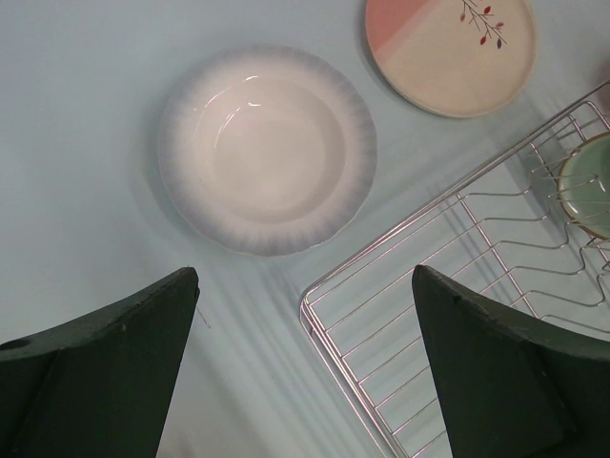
**Question:** I want to know the distance between the gripper fingertips and the dish rack located at (x=491, y=246). Use meters. Tell me briefly.
**Answer:** Distance is 0.333 m.

**Question:** Fingertips to the white shallow bowl located at (x=273, y=148): how far? Use meters. Tell me briefly.
**Answer:** It measures 0.260 m.

